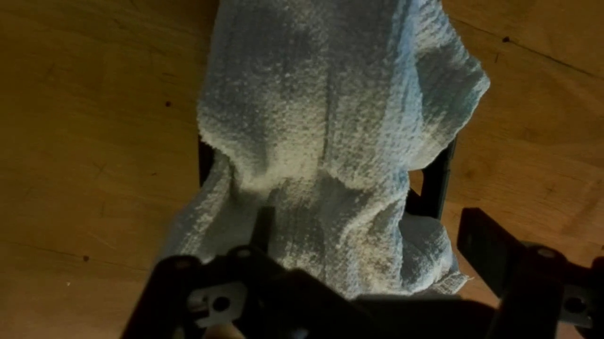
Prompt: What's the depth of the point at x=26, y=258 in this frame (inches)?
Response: 12.7 in

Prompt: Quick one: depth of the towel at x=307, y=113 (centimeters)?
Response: 15.6 cm

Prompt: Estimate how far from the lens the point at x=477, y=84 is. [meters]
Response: 0.166 m

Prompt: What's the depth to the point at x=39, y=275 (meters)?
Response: 0.330 m

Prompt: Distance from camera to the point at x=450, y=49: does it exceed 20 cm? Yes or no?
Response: no

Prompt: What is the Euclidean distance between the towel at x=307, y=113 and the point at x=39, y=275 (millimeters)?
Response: 332 mm

